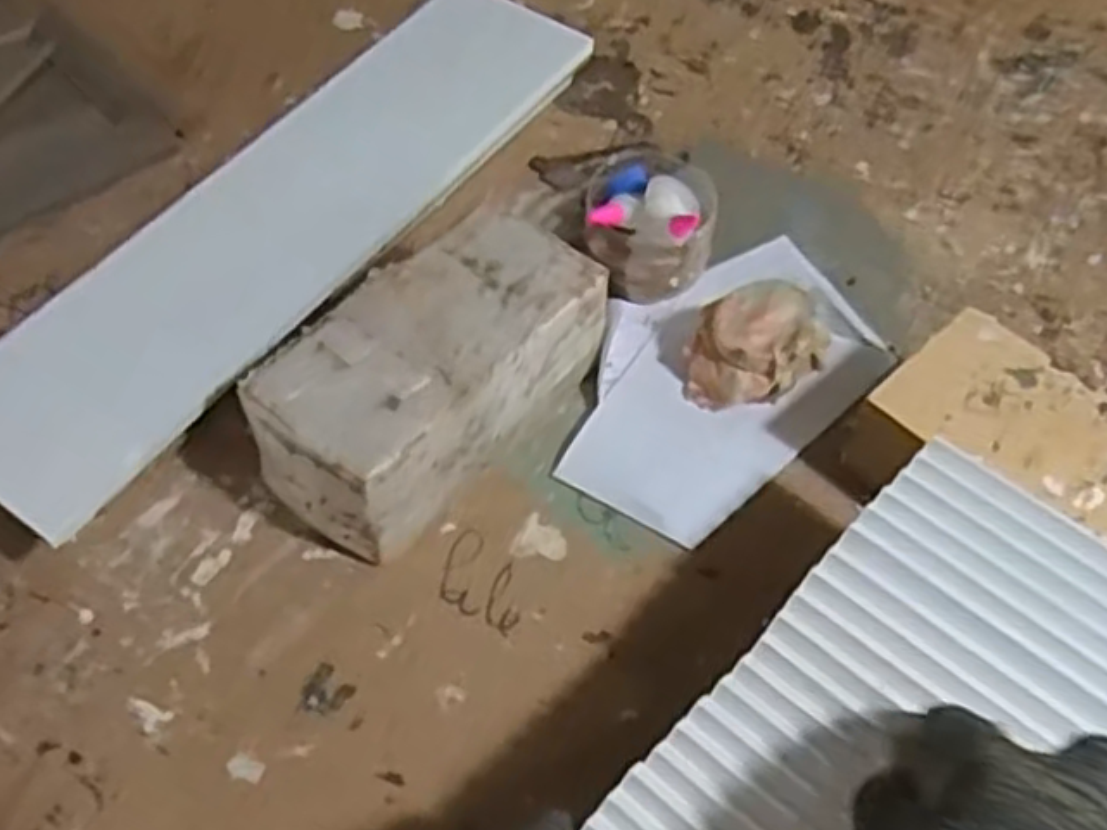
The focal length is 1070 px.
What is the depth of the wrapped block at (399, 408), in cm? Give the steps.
Edges: (280, 504), (557, 236)
True size ~ 24.6 cm
Size in the image = sqrt((557 - 280)**2 + (504 - 236)**2) = 385 px
Distance = focal length * true size / size in the image = 1070 * 24.6 / 385 = 68.4 cm
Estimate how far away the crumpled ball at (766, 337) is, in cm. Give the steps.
Edges: (687, 347), (829, 347)
True size ~ 9.5 cm
Size in the image = 829 - 687 = 142 px
Distance = focal length * true size / size in the image = 1070 * 9.5 / 142 = 71.6 cm
